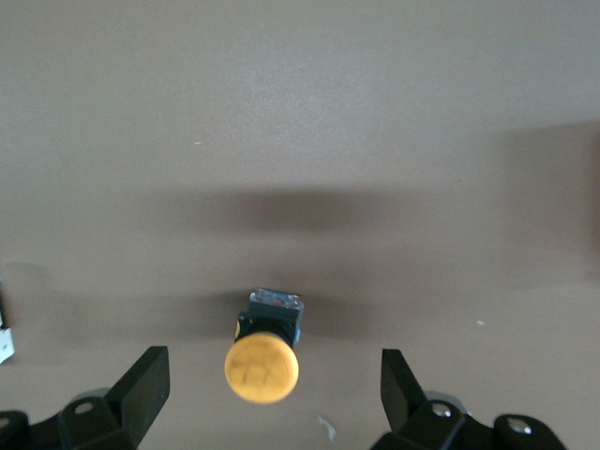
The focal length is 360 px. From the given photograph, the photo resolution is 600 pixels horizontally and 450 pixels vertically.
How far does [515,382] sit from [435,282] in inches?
4.08

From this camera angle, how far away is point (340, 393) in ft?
0.906

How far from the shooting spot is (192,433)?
28.4 cm

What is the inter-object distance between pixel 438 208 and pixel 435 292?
0.061m

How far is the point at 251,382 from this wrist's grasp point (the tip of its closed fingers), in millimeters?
35

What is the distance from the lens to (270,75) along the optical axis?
0.777ft

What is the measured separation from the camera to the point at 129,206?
25.2 centimetres

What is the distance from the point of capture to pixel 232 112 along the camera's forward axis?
241 millimetres

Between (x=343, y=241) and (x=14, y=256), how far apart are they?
0.237 metres

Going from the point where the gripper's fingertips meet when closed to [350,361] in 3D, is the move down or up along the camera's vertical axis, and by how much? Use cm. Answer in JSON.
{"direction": "down", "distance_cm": 4.2}

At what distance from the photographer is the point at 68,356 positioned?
0.895 feet

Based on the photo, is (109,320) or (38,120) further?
(109,320)

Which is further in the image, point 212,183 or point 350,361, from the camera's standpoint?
point 350,361

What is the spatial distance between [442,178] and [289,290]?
0.132 meters

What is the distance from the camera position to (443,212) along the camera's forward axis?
0.251 metres

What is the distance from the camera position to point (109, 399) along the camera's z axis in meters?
0.114

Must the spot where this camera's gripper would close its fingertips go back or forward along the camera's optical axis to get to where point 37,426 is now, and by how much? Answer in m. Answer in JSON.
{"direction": "back", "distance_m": 0.058}

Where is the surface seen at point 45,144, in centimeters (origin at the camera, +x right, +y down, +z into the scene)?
(-17.6, -5.6, 24.6)

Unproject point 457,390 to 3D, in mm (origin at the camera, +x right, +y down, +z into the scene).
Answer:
(119, 125, 275)

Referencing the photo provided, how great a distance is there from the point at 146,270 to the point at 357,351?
0.165m

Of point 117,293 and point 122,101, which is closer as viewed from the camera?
point 122,101

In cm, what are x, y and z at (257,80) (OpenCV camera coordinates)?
(-3.0, -9.6, 23.7)

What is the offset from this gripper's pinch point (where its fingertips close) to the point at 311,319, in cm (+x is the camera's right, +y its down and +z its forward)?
(1.8, 0.8, 10.2)

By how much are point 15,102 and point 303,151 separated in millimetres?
196

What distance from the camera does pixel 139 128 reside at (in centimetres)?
24.3
